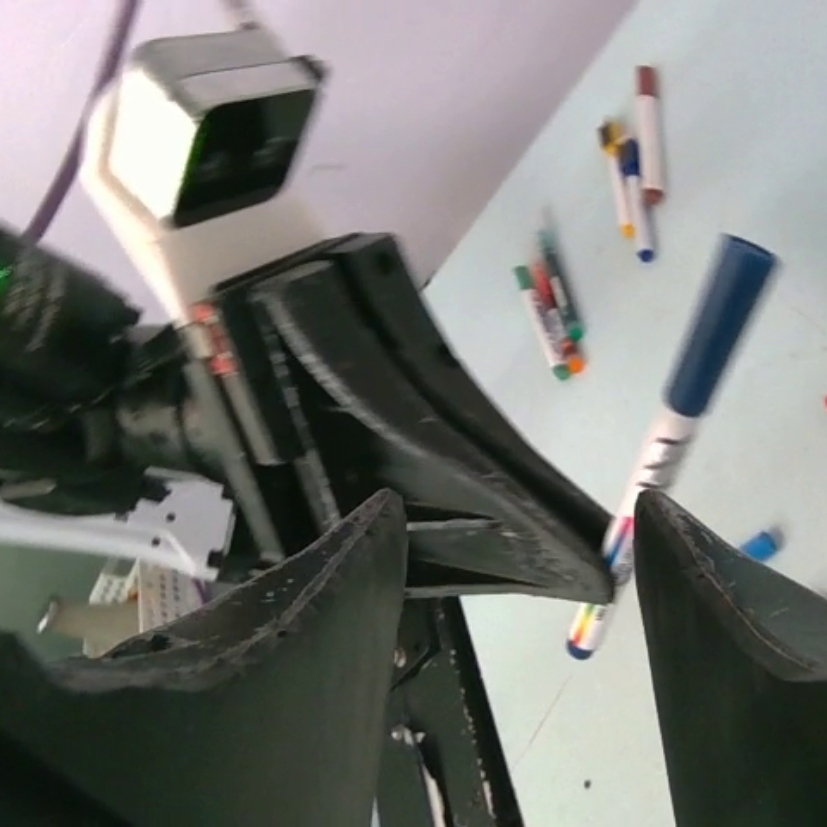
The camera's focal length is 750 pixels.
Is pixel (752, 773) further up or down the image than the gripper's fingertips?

Down.

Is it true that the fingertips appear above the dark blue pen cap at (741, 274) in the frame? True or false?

False.

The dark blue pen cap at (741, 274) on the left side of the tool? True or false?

False.

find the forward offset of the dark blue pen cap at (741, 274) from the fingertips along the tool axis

Around 3 cm.

